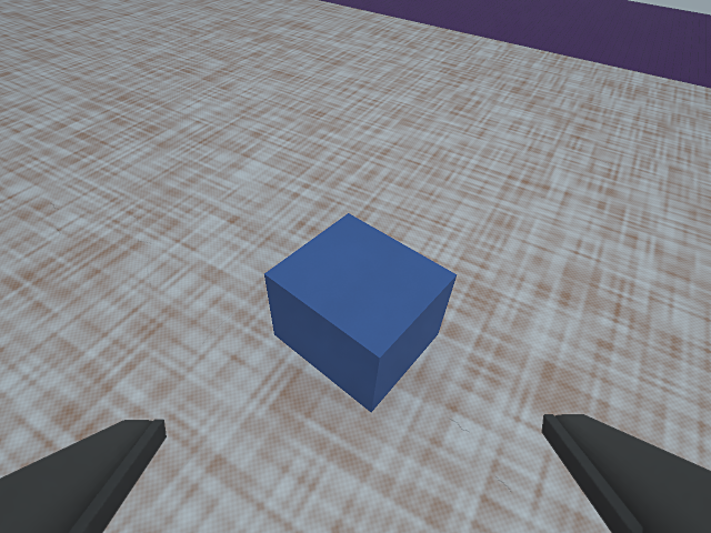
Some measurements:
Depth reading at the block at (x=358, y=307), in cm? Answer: 17.9 cm.
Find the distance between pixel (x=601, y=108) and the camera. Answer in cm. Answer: 42.7 cm.
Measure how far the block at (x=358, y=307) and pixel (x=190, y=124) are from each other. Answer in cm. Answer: 27.8 cm.
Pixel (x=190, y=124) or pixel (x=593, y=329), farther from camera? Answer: Pixel (x=190, y=124).
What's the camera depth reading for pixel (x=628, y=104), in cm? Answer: 43.4 cm.
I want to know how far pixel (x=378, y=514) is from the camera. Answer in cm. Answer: 16.8 cm.
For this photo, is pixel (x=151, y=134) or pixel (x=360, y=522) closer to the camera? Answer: Pixel (x=360, y=522).
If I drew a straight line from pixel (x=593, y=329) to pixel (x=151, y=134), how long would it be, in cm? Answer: 35.7 cm.
